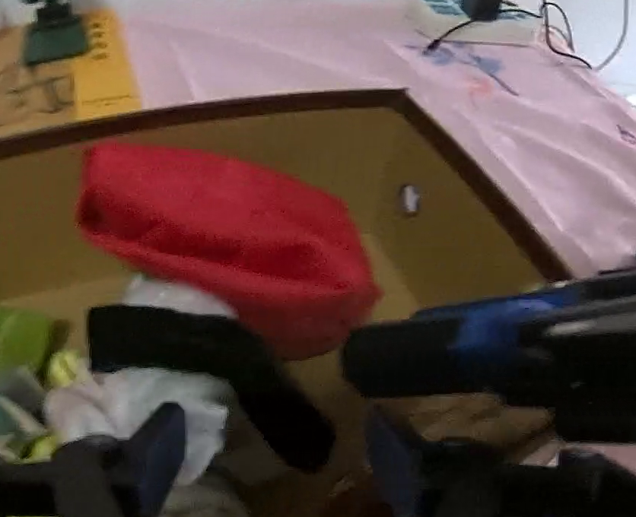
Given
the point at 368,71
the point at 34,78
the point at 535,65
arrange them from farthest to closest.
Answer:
the point at 535,65, the point at 368,71, the point at 34,78

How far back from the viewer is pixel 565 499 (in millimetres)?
77

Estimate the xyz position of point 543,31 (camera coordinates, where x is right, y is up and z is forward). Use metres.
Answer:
(0.322, 0.320, 0.712)

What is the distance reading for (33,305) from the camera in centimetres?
29.9

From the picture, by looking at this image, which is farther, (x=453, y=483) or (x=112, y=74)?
(x=112, y=74)

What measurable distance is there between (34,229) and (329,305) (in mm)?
164

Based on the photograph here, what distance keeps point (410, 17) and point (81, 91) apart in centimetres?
41.1

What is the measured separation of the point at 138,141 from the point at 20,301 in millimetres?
124

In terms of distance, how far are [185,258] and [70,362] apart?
0.296 ft

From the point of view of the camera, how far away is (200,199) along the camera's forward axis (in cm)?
23.6

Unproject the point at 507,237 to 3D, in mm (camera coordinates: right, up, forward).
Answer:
(87, 10, 249)

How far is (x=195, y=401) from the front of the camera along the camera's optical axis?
0.189 metres

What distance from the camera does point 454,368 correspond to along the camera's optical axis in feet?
0.356

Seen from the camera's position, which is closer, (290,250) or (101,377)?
(101,377)

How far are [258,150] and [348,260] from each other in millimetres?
94

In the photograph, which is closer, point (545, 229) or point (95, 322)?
point (95, 322)

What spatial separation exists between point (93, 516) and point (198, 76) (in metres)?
0.485

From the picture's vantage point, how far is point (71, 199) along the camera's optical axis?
27.3 cm

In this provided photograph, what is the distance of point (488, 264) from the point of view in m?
0.265

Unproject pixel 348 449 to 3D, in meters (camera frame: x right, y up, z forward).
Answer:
(0.015, -0.092, 0.264)

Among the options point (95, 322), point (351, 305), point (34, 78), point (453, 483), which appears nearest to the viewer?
point (453, 483)

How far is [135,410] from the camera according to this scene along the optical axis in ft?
0.623

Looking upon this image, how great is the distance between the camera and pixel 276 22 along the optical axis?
1.980ft
